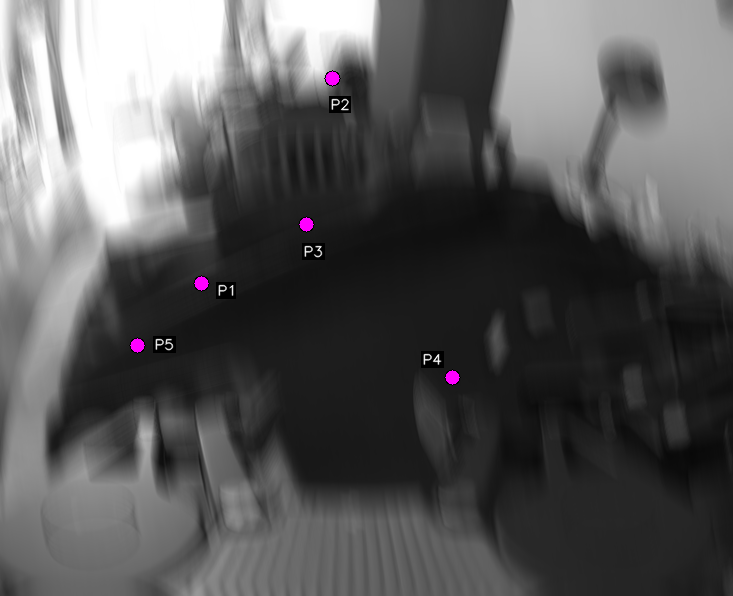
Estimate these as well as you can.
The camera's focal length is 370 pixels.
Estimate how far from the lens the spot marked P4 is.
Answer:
The spot marked P4 sits about 35.7 cm away.
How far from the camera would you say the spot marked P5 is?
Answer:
31.6 cm.
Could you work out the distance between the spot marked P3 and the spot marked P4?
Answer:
Around 27.4 cm, point to point.
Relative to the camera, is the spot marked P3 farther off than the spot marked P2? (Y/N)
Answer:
N
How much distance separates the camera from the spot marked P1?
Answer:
Close to 42.4 cm.
